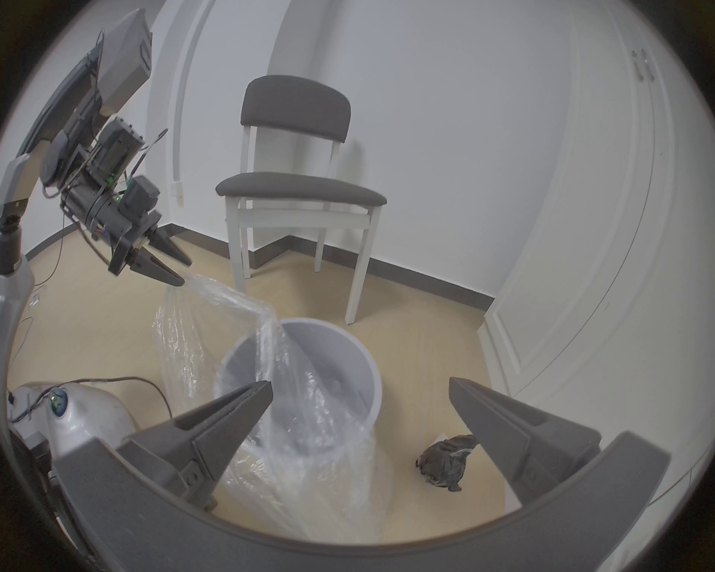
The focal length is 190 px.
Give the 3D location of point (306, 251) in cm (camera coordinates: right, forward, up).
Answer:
(-28.5, 105.5, 19.8)

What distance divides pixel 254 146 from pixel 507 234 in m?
1.12

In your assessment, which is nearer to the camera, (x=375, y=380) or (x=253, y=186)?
(x=375, y=380)

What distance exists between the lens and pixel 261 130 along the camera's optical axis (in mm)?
559

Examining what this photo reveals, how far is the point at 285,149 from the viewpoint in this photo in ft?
2.41

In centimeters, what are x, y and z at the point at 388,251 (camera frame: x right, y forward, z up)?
(15.3, 93.8, 17.3)

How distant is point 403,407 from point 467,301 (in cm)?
70.9

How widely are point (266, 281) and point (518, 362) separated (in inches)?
38.24

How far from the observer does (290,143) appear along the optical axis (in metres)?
0.74

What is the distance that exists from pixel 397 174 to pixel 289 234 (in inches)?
25.66

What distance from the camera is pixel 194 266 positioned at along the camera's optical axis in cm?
77.4

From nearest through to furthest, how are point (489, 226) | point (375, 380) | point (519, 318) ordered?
point (375, 380) < point (519, 318) < point (489, 226)

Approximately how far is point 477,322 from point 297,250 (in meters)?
1.04

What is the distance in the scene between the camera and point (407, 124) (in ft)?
2.10

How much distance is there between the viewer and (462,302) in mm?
947

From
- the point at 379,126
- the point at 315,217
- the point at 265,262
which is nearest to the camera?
the point at 315,217

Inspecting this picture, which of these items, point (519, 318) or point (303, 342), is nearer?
point (303, 342)

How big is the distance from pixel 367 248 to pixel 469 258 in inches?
23.15

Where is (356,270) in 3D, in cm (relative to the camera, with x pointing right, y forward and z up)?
(-0.1, 58.0, 4.9)

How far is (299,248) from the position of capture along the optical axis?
1059mm

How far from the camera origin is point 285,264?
3.084 feet

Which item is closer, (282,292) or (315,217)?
(315,217)

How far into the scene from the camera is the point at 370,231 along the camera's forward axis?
50.2cm
